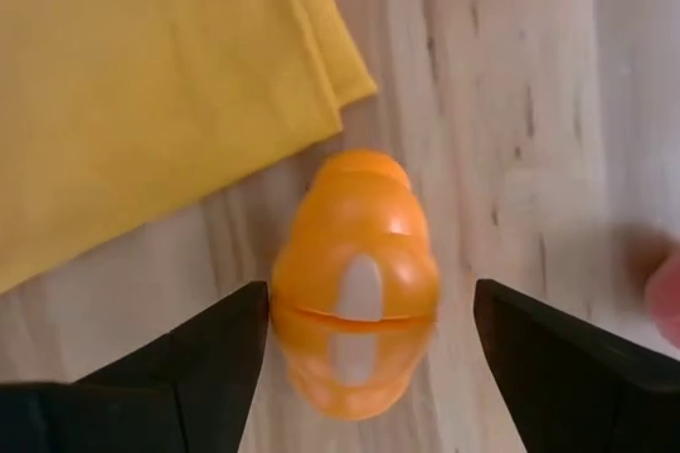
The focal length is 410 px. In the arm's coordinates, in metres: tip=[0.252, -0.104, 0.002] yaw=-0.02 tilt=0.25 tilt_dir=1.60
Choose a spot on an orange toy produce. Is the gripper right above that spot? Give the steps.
Orange toy produce: at (357, 274)
Spot straight below the gripper: (377, 296)
Gap right in the picture ≈ -0.006 m
Gap up in the picture ≈ 0.011 m
Picture right, in the arm's axes = (cos(yaw), sin(yaw)) = (cos(-0.02), sin(-0.02)) = (1.000, -0.020)
Picture up, in the arm's axes = (-sin(yaw), cos(yaw)) = (0.020, 1.000)
Move = gap right * picture right + gap up * picture up = -0.006 * (1.000, -0.020) + 0.011 * (0.020, 1.000) = (-0.006, 0.011) m
New position = tip + move = (0.252, -0.104) + (-0.006, 0.011) = (0.246, -0.093) m
Length of the move = sqrt((-0.006)^2 + 0.011^2) = 0.013 m
Lined up (within 0.02 m)? 0.013 < 0.02, so yes
